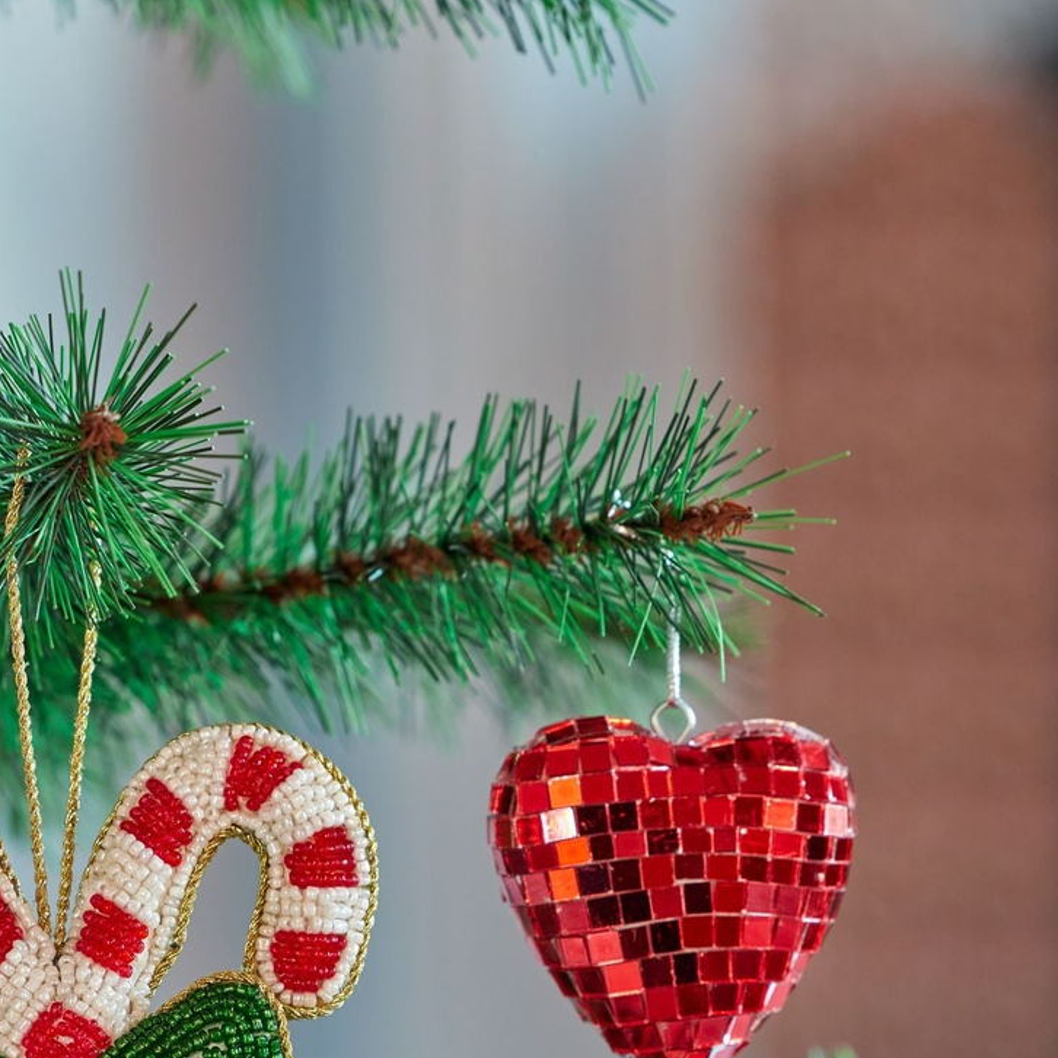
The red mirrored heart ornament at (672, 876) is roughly 6.1 cm across.
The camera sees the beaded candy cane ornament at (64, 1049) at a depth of 48.2 cm.
